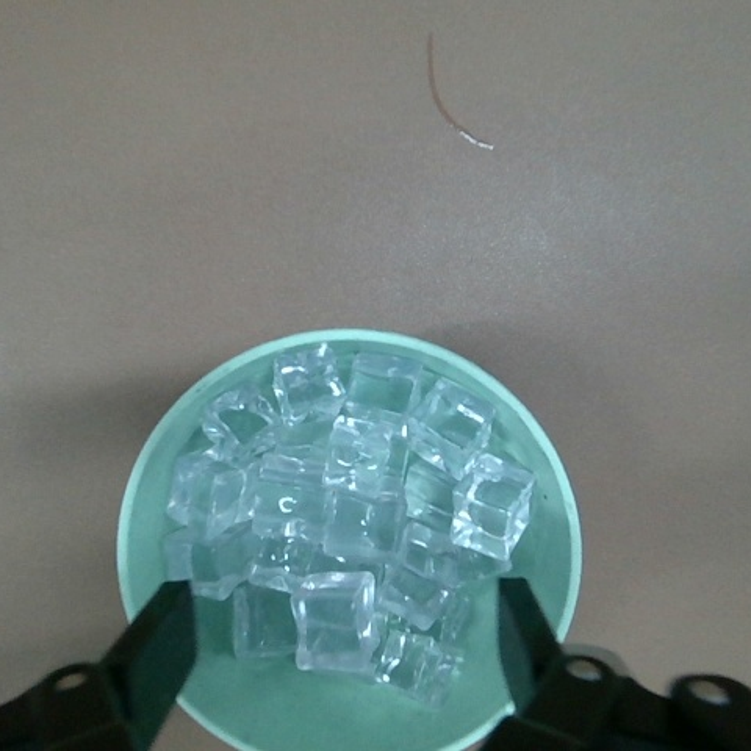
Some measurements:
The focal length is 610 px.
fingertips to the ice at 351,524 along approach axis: 29 millimeters
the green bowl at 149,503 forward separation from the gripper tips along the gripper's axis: 19 millimeters
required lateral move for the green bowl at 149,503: left
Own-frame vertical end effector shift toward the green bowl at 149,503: up
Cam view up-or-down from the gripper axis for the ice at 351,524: up
